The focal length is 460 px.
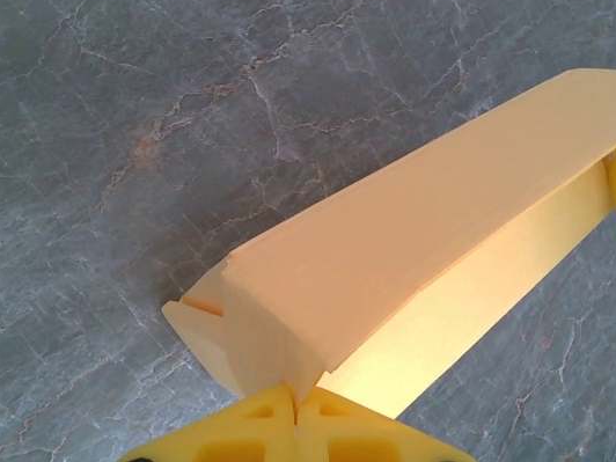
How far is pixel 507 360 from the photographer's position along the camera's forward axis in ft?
0.972

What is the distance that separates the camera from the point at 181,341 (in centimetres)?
19.4

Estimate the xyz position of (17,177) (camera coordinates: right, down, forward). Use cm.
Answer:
(-10.9, -2.0, 16.5)

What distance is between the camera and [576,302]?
335 millimetres

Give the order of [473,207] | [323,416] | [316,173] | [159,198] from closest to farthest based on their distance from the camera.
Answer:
[323,416], [473,207], [159,198], [316,173]

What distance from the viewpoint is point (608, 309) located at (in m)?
0.354

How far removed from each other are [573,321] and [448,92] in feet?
0.628

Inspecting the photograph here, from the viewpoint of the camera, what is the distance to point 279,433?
7.1 centimetres

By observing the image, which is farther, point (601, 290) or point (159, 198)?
point (601, 290)

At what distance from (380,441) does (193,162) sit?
6.14 inches

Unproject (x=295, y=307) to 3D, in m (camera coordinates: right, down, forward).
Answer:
(-0.002, 0.014, 0.084)

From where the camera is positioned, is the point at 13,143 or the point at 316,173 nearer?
the point at 13,143

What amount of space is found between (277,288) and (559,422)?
0.321 meters

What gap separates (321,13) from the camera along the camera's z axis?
23.4 cm

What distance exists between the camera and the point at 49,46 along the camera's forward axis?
0.564 feet

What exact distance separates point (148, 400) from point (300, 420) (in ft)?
0.444

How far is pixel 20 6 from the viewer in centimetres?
16.8

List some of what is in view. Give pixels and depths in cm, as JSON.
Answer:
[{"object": "paper box", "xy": [410, 254], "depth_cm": 9.0}]
